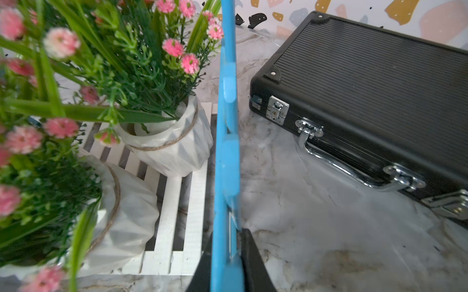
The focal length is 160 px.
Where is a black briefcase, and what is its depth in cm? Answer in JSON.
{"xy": [367, 88], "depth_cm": 19.8}
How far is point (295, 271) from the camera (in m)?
0.172
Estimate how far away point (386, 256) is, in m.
0.172
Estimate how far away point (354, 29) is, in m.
0.255
